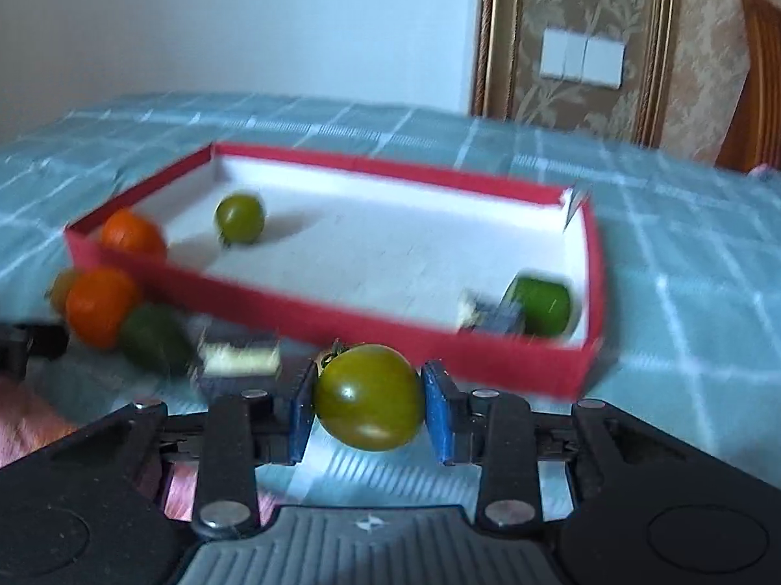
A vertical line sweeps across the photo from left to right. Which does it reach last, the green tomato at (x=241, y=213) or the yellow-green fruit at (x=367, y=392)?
The yellow-green fruit

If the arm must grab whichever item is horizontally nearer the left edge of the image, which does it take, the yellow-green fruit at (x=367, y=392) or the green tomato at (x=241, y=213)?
The green tomato

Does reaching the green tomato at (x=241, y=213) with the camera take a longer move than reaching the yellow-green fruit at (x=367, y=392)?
Yes

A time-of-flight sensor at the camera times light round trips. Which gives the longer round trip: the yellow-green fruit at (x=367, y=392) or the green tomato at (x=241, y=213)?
The green tomato

